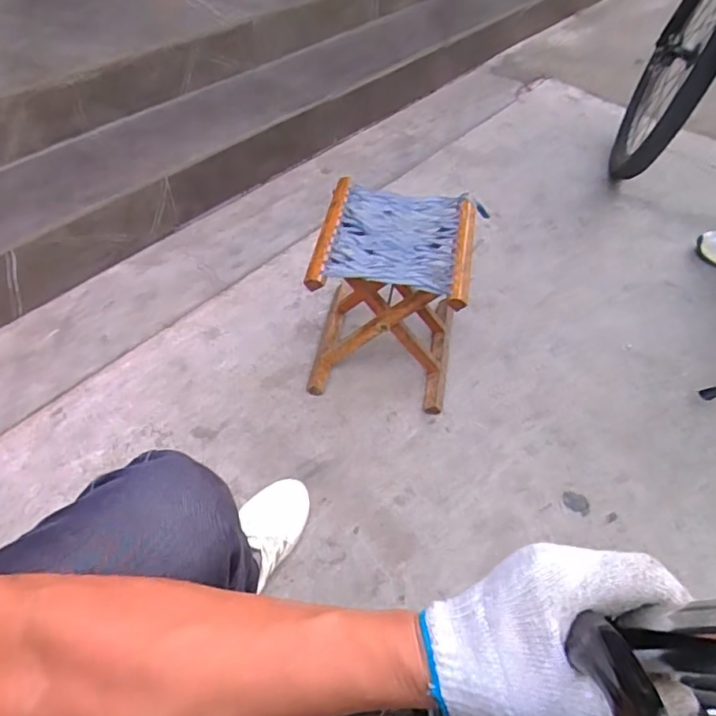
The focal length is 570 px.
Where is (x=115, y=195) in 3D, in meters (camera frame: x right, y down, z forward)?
(-0.528, -0.354, 1.248)

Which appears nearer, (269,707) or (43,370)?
(269,707)

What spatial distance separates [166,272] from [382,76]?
869mm

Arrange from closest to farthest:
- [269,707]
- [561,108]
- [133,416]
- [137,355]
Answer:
[269,707] < [133,416] < [137,355] < [561,108]

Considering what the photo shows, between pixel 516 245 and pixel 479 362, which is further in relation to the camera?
pixel 516 245

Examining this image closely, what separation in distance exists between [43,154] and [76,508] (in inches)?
48.09

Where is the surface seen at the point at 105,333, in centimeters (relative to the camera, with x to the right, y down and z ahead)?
(-53.6, -5.3, 121.5)

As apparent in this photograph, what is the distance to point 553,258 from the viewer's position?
4.431 feet

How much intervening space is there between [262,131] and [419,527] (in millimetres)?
1056

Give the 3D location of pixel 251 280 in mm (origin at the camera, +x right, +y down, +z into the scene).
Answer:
(-240, -174, 1288)

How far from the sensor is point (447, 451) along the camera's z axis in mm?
1005

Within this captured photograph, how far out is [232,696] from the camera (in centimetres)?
29.8

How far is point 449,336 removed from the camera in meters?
1.159

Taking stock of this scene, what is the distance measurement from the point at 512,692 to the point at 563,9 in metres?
2.409

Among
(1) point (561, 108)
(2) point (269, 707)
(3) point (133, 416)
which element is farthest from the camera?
(1) point (561, 108)

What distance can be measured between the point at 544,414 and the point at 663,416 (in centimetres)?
21.7

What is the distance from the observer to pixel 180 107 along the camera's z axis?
1.468 metres

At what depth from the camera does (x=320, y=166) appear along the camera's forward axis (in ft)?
5.101

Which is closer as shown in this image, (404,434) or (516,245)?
(404,434)

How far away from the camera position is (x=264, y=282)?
4.181 feet

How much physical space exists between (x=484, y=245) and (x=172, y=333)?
738mm

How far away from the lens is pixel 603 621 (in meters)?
0.271

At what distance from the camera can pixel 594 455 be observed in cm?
100.2
